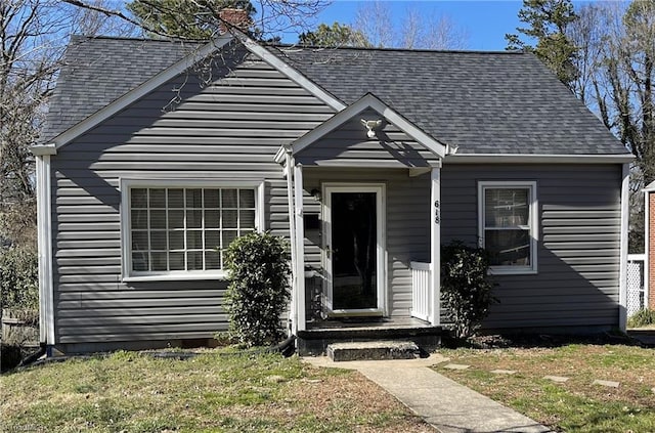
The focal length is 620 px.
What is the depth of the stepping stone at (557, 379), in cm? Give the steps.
Edge pixels: (542, 377), (568, 380)
Actual size ≈ 29.7 cm
Size in pixels = √((568 - 542)² + (380 - 377)²) = 26 px
Depth = focal length · actual size / size in pixels = 620 · 29.7 / 26 = 708.2 cm
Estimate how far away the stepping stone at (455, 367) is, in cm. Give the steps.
Edge pixels: (444, 366), (468, 367)
Actual size ≈ 32.1 cm
Size in pixels = √((468 - 444)² + (367 - 366)²) = 24 px
Depth = focal length · actual size / size in pixels = 620 · 32.1 / 24 = 829.2 cm
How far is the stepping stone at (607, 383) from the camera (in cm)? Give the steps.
Edge pixels: (593, 381), (619, 385)
Actual size ≈ 29.4 cm
Size in pixels = √((619 - 593)² + (385 - 381)²) = 26 px
Depth = focal length · actual size / size in pixels = 620 · 29.4 / 26 = 701.1 cm
